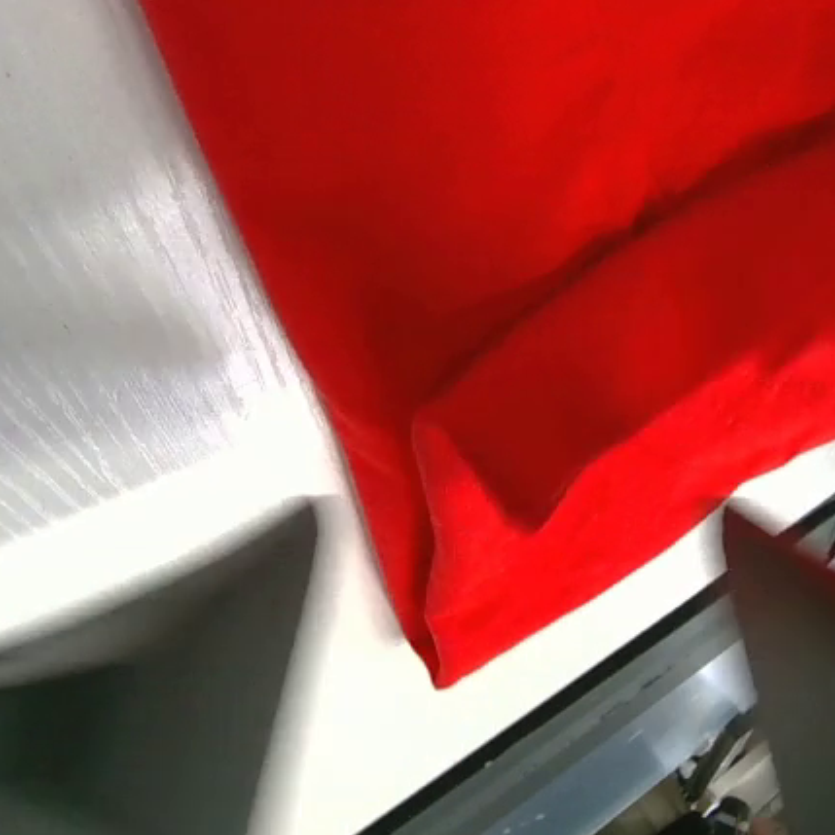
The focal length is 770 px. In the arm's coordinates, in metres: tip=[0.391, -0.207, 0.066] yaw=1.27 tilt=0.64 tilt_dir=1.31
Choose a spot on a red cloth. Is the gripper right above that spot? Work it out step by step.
Red cloth: at (594, 217)
Where the gripper would land: (405, 411)
Error right in the picture ≈ 0.050 m
Error up in the picture ≈ 0.030 m
Picture right, in the arm's axes = (cos(yaw), sin(yaw)) = (cos(1.27), sin(1.27)) = (0.296, 0.955)
Picture up, in the arm's axes = (-sin(yaw), cos(yaw)) = (-0.955, 0.296)
Move = error right · picture right + error up · picture up = 0.050 · (0.296, 0.955) + 0.030 · (-0.955, 0.296) = (-0.014, 0.057) m
New position = tip + move = (0.391, -0.207) + (-0.014, 0.057) = (0.377, -0.150) m
Length of the move = √((-0.014)² + 0.057²) = 0.059 m
Lined up (within 0.02 m)? 0.059 ≥ 0.02, so no
